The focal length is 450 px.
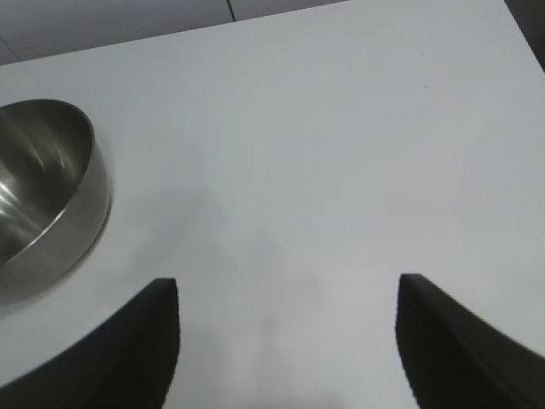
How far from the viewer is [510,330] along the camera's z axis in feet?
0.831

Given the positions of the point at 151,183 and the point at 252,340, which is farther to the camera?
the point at 151,183

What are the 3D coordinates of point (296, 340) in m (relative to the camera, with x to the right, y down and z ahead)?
(0.014, 0.081, 0.273)

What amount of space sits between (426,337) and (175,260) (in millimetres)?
247

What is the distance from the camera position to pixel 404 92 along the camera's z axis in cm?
37.9

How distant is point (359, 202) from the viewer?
32.3cm

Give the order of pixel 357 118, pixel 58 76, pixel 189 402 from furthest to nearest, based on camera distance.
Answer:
pixel 58 76 > pixel 357 118 > pixel 189 402

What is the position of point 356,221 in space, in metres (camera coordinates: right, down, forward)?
(0.058, 0.012, 0.314)

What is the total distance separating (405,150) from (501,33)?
16.1 centimetres

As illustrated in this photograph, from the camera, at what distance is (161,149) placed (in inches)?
15.66

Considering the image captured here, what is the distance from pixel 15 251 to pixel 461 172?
0.353 meters

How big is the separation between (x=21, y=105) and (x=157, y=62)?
147 mm

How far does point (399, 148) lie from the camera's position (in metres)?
0.345

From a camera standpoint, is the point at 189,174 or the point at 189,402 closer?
the point at 189,402

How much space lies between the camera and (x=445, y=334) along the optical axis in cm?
9.1

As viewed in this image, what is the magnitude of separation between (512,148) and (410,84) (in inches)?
4.03

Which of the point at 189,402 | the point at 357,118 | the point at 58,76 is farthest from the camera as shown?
the point at 58,76

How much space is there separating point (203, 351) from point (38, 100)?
248 millimetres

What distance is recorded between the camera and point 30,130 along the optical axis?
0.391 m

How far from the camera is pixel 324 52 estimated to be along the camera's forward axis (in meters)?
0.435

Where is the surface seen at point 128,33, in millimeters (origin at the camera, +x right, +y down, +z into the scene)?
(-179, -214, 570)

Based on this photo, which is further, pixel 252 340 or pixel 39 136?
pixel 39 136

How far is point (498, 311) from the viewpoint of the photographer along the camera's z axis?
0.854 ft
